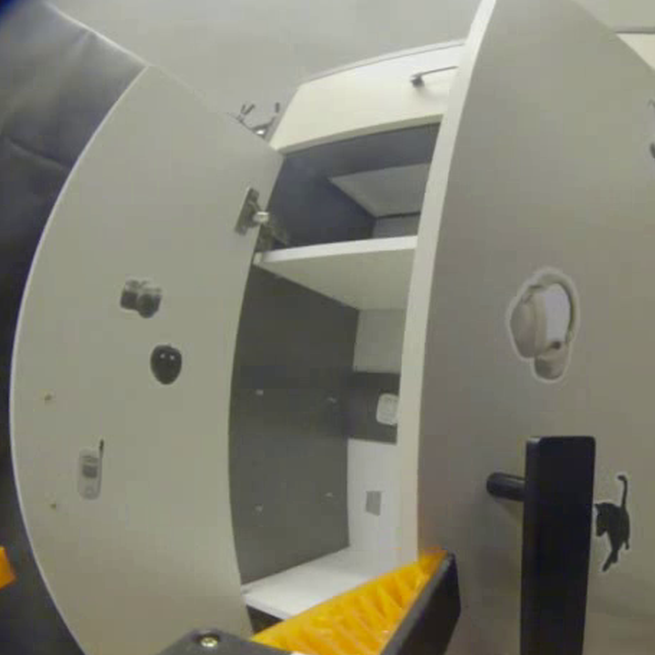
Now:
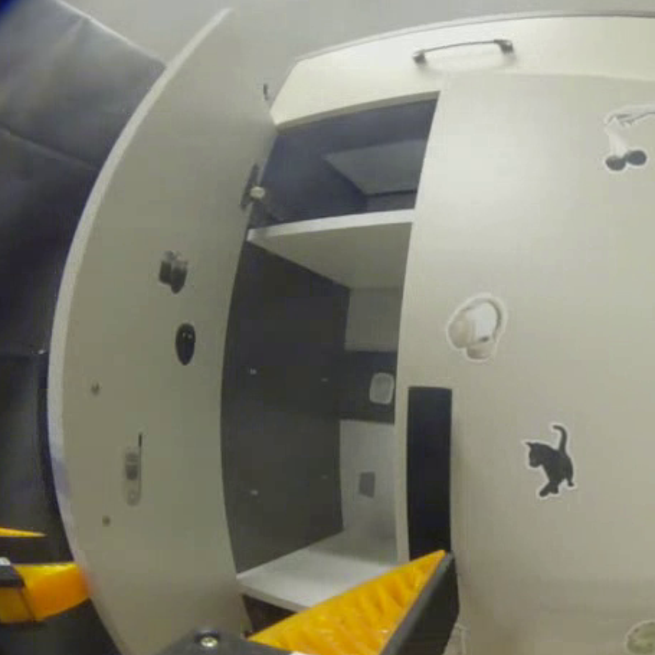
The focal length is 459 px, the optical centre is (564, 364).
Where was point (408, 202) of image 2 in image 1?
[412, 224]
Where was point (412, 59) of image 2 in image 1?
[411, 82]
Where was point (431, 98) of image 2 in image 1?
[433, 122]
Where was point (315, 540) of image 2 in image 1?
[321, 555]
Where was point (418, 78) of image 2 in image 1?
[419, 101]
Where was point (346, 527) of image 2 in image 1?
[352, 544]
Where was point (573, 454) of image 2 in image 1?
moved
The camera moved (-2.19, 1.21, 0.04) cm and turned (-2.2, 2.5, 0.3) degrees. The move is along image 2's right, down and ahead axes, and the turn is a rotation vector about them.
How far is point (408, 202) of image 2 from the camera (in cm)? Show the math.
Match in image 1: (412, 224)
Lens distortion: too large to triangulate
Estimated depth ≈ 68.1 cm
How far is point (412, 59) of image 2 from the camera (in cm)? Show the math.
Match in image 1: (411, 82)
Lens distortion: too large to triangulate
Estimated depth ≈ 39.5 cm
